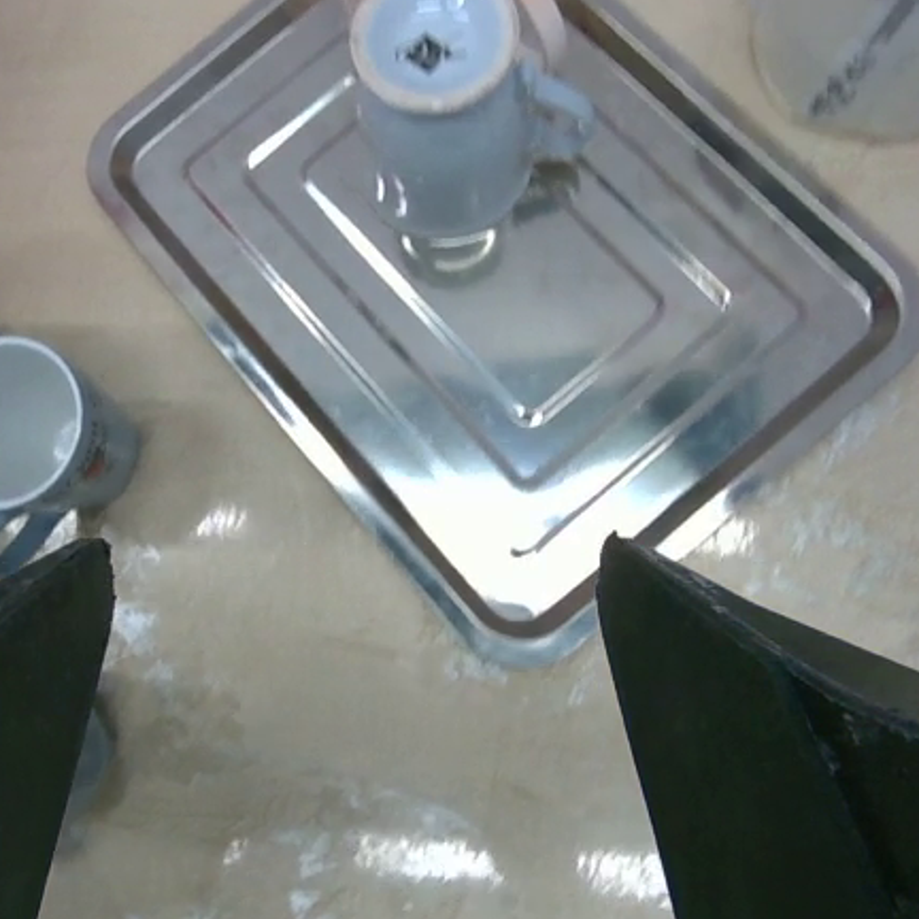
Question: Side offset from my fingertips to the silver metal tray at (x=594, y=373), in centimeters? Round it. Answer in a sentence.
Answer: The TCP must translate sideways to align with the silver metal tray at (x=594, y=373), by 11 cm to the right.

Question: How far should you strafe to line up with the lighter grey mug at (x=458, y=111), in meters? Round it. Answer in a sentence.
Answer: The lateral offset of the lighter grey mug at (x=458, y=111) from the gripper fingertips is 0.04 m to the right.

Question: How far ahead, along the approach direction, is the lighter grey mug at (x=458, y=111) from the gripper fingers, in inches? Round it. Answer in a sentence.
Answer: Moving straight along its axis, the tool tip reaches the level of the lighter grey mug at (x=458, y=111) after 9 in.

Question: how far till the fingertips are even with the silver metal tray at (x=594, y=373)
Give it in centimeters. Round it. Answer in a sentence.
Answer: The forward distance from the fingertips along the tool axis to the silver metal tray at (x=594, y=373) is 19 cm.

